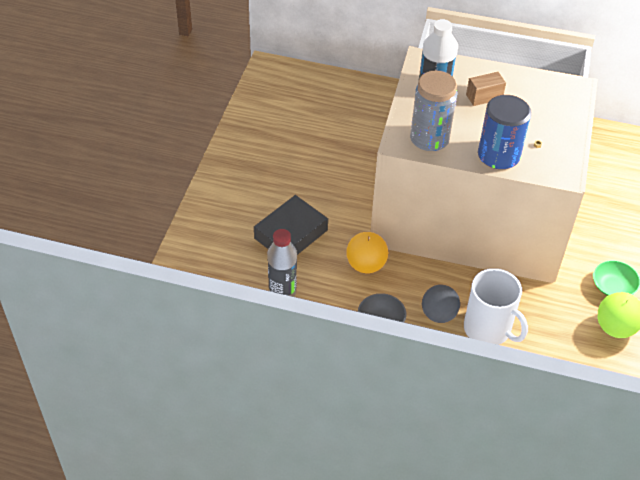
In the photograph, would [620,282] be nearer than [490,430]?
No

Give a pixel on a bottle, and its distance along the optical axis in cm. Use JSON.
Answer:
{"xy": [439, 50], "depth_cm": 177.3}

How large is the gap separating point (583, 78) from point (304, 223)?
580 millimetres

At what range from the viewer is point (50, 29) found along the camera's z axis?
11.971 feet

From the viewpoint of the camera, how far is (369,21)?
2.168 meters

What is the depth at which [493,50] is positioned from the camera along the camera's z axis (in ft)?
6.737

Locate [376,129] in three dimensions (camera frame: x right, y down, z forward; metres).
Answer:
(0.118, -0.231, 2.152)

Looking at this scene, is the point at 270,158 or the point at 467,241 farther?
the point at 270,158

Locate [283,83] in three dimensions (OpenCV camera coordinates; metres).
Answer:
(-0.079, -0.340, 2.237)

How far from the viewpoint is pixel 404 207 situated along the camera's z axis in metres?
1.847

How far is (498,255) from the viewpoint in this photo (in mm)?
1883

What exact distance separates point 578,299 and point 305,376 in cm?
76.9

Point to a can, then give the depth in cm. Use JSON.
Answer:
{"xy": [504, 131], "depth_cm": 167.2}

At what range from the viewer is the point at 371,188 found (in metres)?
2.046

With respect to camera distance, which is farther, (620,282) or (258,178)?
(258,178)

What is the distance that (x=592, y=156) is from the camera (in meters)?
2.115

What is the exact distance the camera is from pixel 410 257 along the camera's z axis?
1.937m

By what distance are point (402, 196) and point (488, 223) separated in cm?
15.9

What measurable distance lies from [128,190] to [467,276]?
1.542m
